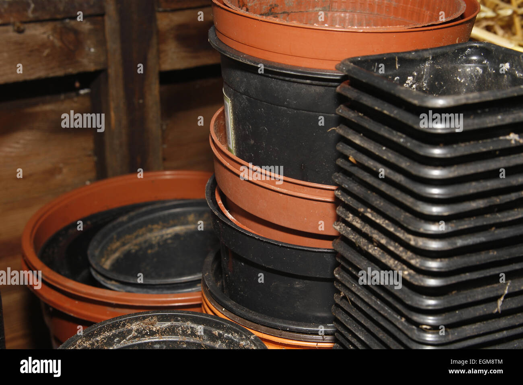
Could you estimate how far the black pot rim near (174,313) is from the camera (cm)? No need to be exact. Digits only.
83
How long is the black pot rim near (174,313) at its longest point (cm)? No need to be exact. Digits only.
19
